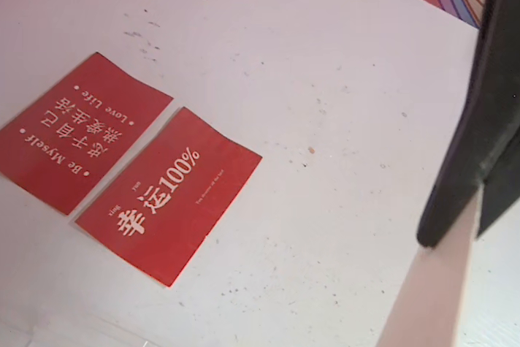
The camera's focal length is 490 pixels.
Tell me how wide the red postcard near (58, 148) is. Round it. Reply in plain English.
0.10 metres or so.
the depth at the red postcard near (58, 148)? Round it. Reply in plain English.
The camera is 0.43 metres from the red postcard near (58, 148).
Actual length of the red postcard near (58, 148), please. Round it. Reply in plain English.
It's about 0.14 metres long.
